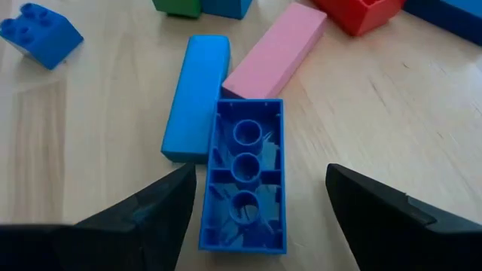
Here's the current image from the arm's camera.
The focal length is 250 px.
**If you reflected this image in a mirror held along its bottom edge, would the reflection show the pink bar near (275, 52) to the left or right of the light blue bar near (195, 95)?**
right

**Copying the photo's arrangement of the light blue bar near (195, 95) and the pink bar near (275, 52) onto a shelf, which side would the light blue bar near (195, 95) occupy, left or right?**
left

